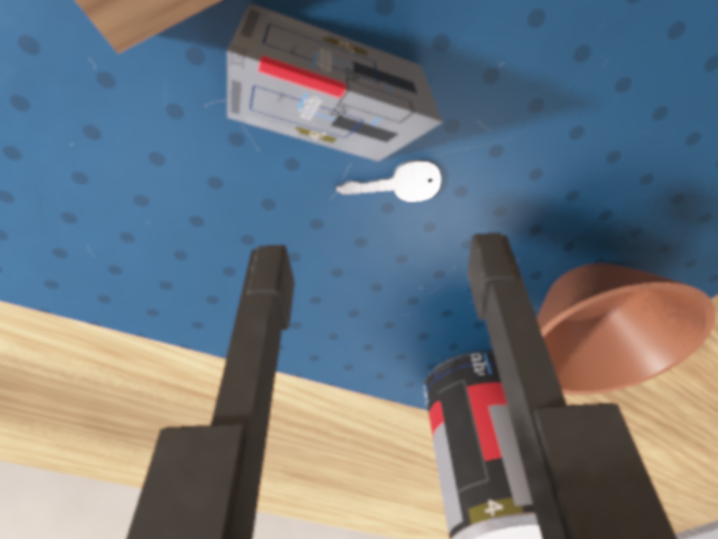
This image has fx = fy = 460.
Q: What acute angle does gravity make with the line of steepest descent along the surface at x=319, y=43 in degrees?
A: 0°
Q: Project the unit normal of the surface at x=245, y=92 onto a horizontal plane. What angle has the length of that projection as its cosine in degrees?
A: 45°
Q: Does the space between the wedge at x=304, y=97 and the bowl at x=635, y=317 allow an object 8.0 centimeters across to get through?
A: yes
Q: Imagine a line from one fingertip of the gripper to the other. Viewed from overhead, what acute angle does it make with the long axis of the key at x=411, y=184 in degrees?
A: 1°
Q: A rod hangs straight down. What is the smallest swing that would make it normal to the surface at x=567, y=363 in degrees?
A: 57°
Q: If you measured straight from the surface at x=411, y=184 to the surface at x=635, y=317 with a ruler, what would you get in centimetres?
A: 17.7 centimeters
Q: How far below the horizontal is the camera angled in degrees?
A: 44°
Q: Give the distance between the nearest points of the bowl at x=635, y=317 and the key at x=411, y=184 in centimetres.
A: 9.0 centimeters
